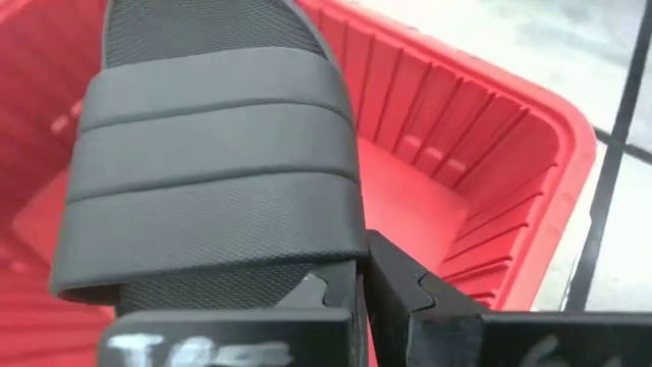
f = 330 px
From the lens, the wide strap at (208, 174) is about 88 mm away.
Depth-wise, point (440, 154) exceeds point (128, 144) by 333 mm.
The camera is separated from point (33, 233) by 441 mm.
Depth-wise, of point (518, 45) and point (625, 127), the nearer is point (625, 127).
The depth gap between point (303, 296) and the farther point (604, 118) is 1711 mm.
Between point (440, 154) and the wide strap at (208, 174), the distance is 382 mm.
